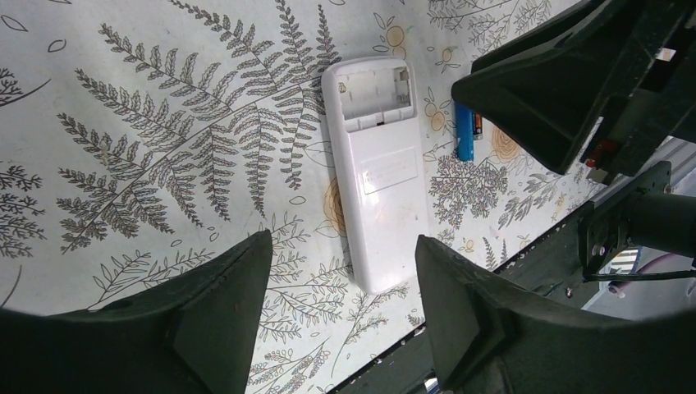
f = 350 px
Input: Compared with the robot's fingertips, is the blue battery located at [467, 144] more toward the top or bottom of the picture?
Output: Top
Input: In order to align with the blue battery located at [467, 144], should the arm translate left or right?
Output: Right
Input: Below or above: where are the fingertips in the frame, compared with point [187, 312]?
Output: Above
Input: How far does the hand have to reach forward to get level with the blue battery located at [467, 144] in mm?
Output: About 102 millimeters
